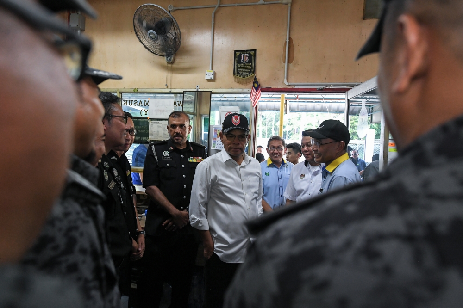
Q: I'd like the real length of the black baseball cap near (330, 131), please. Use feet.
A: 0.9
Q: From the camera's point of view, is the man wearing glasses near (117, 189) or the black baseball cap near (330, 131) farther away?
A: black baseball cap
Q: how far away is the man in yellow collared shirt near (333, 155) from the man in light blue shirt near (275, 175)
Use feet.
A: 3.0
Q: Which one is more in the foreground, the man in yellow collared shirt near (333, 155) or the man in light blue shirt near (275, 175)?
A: man in yellow collared shirt
